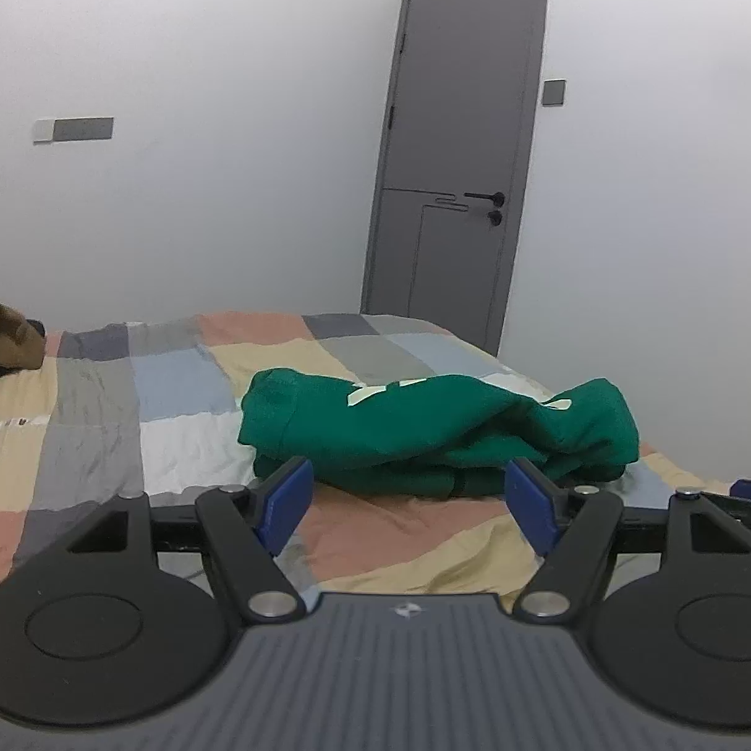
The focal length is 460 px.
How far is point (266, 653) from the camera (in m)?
0.049
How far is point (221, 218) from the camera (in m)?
1.823
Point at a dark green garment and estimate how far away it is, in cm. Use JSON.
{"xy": [443, 435], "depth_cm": 48.8}
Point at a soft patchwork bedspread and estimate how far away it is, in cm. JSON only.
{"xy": [131, 407], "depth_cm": 60.9}
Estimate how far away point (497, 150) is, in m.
1.494
